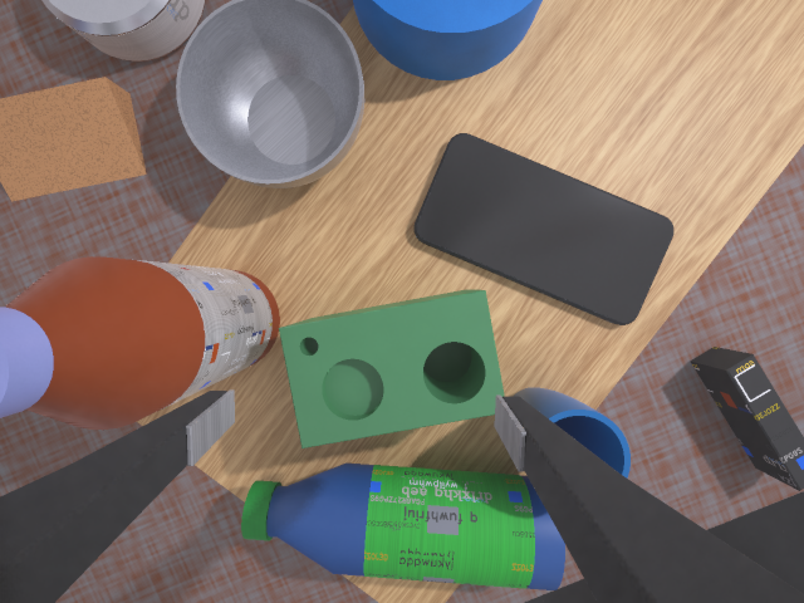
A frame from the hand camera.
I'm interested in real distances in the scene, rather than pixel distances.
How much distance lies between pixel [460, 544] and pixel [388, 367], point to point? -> 9.8 centimetres
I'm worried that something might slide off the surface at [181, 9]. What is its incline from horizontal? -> 90°
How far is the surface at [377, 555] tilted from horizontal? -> 8°
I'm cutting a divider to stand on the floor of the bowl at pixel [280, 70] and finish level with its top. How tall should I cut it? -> 4.0 centimetres
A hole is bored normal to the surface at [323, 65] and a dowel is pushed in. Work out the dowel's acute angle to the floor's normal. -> 46°
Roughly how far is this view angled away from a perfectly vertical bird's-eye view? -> 2°
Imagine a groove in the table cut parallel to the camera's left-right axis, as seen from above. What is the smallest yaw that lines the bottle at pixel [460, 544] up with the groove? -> 4°
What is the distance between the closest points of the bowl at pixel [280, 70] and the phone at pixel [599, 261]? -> 5.1 centimetres
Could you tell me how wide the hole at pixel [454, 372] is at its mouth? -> 2.9 centimetres
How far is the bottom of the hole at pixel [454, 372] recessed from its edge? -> 4.5 centimetres
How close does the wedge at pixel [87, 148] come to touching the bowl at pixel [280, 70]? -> 5.2 centimetres
